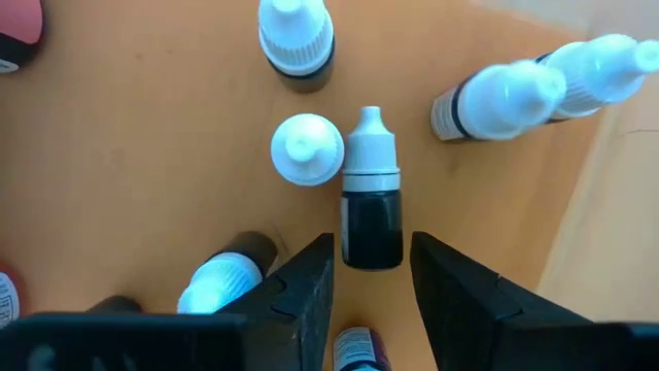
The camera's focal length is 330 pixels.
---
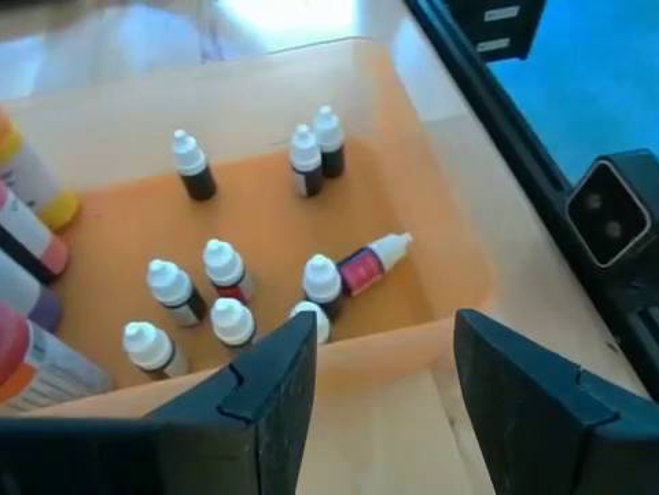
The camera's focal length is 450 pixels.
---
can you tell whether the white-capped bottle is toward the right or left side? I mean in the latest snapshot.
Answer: left
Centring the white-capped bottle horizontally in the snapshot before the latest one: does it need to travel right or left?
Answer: left
